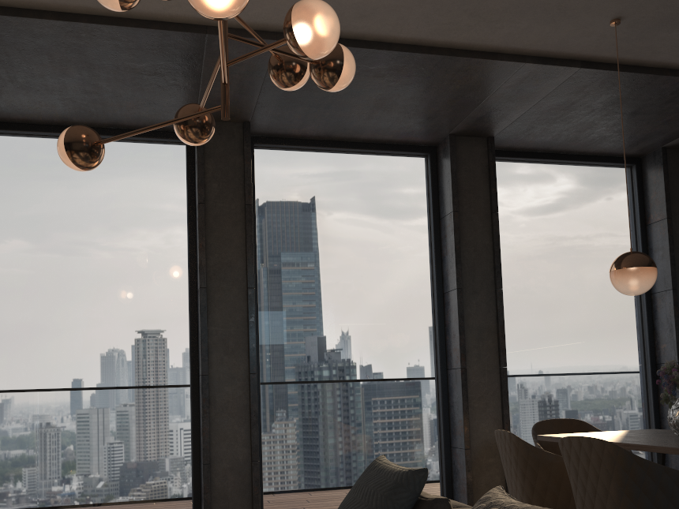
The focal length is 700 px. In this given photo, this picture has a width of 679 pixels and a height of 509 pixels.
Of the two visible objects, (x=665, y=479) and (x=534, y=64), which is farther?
(x=534, y=64)

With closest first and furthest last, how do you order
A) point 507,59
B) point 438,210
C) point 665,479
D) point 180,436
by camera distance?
point 665,479
point 507,59
point 180,436
point 438,210

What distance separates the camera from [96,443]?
4.69 m

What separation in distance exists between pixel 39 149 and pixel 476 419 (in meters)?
3.71

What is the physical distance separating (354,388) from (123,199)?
219cm

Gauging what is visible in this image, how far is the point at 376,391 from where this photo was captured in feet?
17.3

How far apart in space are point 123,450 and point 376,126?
2964 mm

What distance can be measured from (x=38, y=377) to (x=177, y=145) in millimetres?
1939

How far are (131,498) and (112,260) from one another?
5.50 ft

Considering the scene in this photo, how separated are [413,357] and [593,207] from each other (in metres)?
2.10

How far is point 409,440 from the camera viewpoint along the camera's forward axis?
525cm

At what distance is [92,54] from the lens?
4.11 metres

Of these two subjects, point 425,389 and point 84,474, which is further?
point 425,389

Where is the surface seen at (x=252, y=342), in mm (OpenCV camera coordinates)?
(-607, 614, 4810)

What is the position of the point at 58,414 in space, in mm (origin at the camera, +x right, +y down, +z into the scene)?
(-1926, 1094, 4674)

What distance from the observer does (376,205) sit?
5574 millimetres

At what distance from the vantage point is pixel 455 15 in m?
3.95

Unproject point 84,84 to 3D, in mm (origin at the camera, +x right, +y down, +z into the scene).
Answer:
(-1575, -1045, 4456)

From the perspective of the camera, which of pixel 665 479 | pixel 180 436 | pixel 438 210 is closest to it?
pixel 665 479

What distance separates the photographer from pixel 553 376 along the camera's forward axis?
223 inches

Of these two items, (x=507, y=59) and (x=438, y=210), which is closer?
(x=507, y=59)

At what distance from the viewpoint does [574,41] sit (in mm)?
4284

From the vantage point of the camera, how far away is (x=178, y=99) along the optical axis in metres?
4.72
